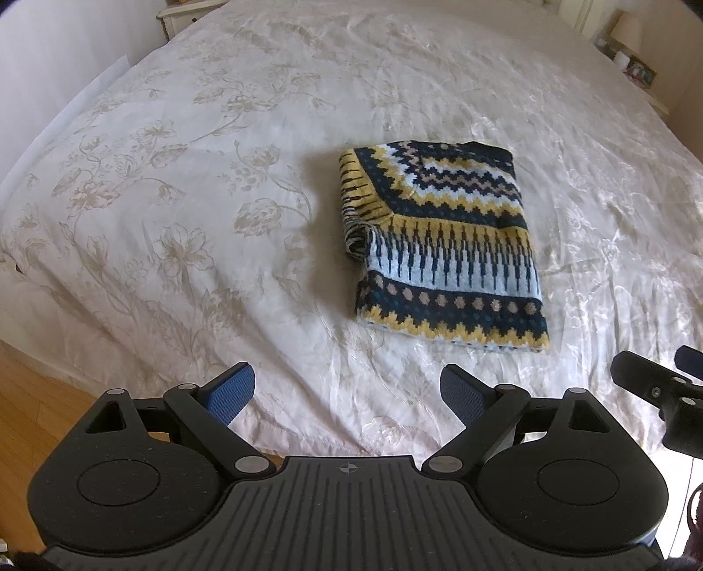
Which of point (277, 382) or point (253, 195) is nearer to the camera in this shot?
point (277, 382)

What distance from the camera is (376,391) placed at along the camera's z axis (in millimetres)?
270

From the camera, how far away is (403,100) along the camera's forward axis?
1.502ft

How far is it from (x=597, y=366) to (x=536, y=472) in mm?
333

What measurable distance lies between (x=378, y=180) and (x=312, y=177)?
0.08 meters

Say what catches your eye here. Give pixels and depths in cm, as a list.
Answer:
- small knitted sweater [443,245]: 30.3 cm

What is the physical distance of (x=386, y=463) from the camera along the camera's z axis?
6.2 cm

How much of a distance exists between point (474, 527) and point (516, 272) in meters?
0.29

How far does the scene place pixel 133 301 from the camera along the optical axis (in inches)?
11.09

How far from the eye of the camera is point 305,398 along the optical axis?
0.865ft

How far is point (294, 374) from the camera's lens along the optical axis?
0.27 metres

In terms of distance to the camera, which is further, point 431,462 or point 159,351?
point 159,351

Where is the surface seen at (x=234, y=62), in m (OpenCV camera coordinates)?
(-0.215, -0.438, 0.479)

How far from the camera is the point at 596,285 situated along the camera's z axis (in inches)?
12.73

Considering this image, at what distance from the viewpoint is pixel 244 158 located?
374 millimetres

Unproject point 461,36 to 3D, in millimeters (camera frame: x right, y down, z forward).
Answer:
(308, -699, 644)

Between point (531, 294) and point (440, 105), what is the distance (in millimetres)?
366

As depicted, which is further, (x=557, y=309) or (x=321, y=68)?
(x=321, y=68)
